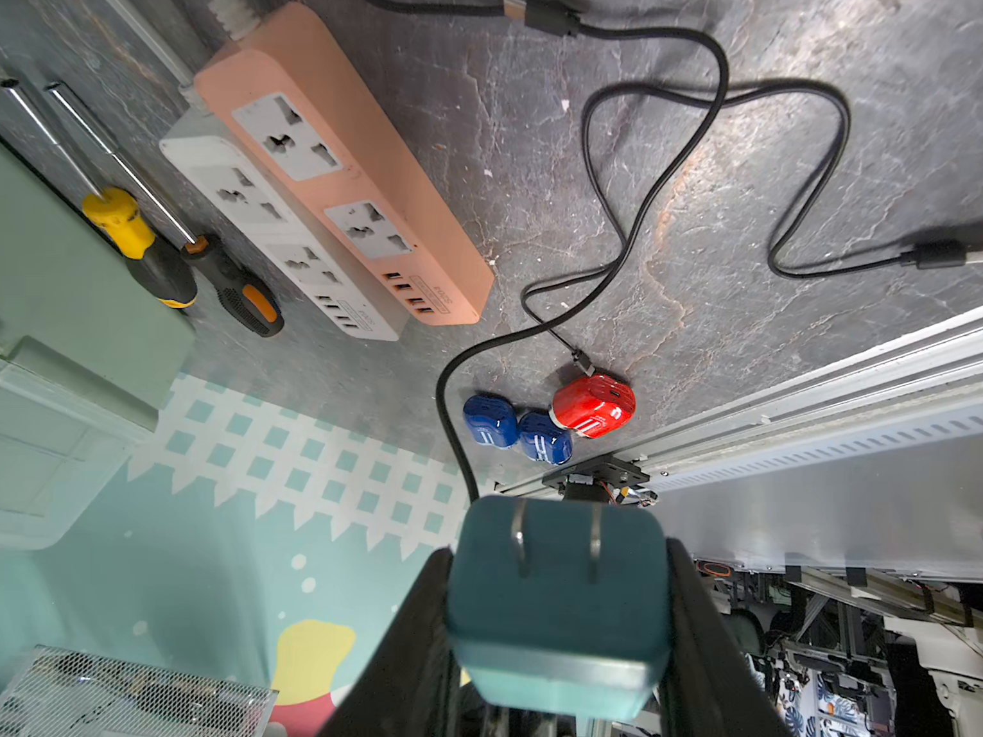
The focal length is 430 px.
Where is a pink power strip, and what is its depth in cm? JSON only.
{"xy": [350, 167], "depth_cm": 18.5}
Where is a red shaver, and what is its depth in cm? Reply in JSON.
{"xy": [593, 404], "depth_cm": 33.7}
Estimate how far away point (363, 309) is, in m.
0.29
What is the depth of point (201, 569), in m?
0.65
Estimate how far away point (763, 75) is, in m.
0.15
